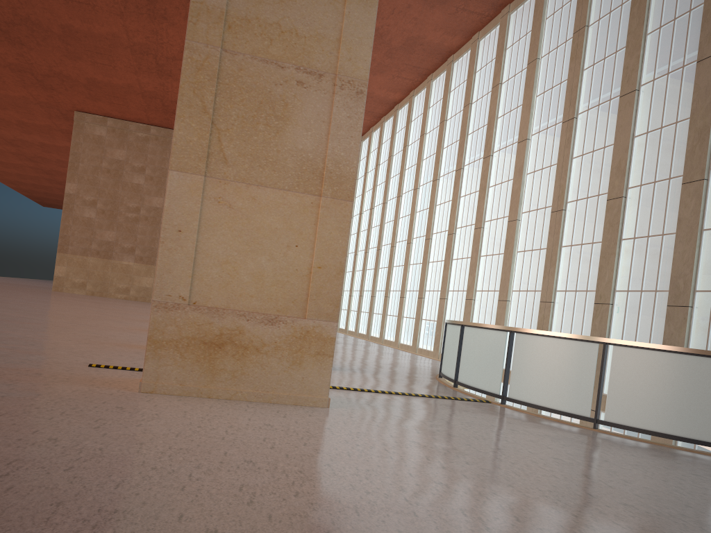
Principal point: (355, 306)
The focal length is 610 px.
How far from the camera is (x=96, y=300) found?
4741cm

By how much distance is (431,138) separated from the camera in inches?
1502

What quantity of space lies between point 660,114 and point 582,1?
7.45 meters

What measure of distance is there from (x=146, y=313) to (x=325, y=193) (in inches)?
1154

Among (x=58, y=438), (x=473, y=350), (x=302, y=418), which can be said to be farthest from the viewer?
(x=473, y=350)

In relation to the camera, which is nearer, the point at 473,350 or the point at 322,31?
the point at 322,31

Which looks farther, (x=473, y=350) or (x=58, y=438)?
(x=473, y=350)

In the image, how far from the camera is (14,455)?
5.55 m

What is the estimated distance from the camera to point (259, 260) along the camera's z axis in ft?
33.1

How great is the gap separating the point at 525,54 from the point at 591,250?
1142 cm

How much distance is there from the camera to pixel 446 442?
8.68m

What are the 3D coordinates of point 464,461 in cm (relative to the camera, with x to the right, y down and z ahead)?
(134, 192, 759)

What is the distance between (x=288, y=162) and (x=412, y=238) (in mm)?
29318

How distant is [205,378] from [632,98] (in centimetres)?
1726

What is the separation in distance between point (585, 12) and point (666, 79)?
620cm

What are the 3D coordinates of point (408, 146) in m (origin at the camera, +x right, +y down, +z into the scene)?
(3.65, -11.01, 42.25)

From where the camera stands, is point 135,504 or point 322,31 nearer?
point 135,504

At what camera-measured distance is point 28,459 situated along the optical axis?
5484mm

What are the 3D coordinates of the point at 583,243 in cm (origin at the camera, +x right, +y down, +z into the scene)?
(809, -223, 2180)

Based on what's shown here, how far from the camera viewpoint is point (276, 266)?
1015cm

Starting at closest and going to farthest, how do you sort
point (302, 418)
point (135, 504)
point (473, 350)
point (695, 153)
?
point (135, 504)
point (302, 418)
point (473, 350)
point (695, 153)

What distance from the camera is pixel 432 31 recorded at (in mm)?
33459

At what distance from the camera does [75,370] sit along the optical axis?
1105 cm
